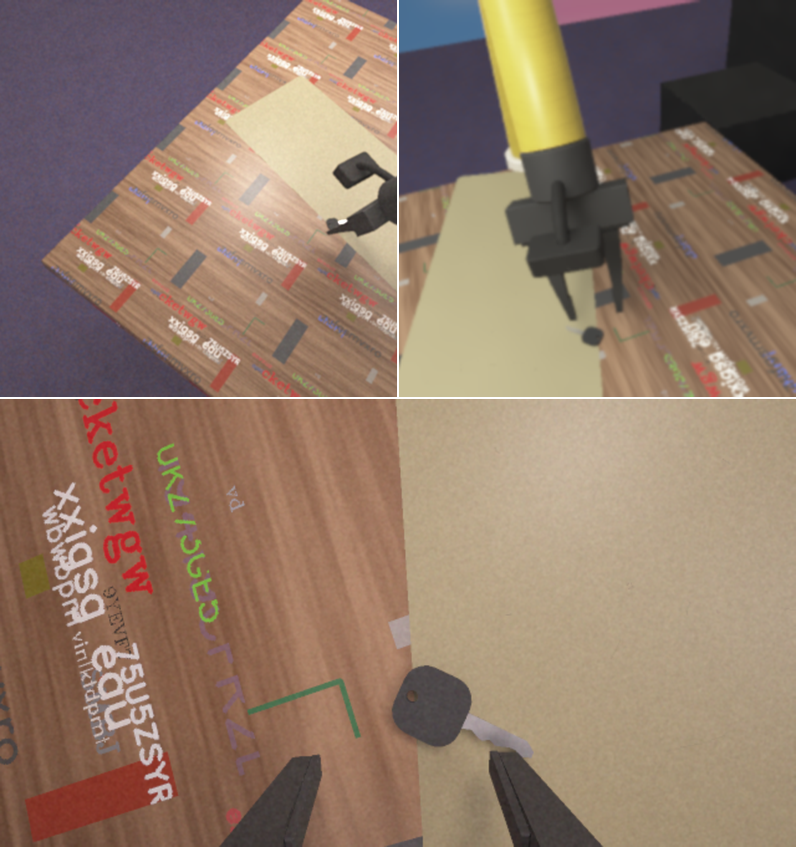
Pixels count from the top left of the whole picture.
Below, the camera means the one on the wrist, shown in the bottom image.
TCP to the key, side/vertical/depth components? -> 1.3 cm to the right; 0.6 cm up; 1.8 cm forward.
